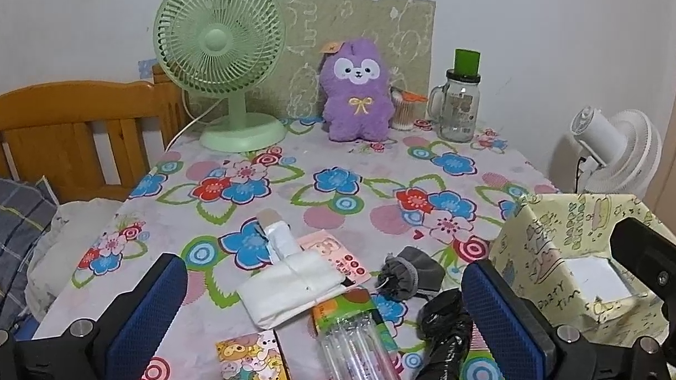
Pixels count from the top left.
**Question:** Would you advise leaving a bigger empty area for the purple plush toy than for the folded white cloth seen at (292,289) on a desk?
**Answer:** Yes.

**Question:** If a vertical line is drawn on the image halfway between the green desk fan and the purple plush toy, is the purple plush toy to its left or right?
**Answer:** Right.

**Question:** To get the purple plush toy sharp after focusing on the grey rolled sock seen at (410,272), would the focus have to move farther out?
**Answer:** Yes.

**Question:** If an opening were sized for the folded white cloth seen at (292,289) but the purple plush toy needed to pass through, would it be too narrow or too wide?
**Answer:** Too narrow.

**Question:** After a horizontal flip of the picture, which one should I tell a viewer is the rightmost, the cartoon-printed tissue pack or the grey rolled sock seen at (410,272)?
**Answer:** The cartoon-printed tissue pack.

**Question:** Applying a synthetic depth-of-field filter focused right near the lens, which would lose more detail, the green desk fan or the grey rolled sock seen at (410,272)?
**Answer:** The green desk fan.

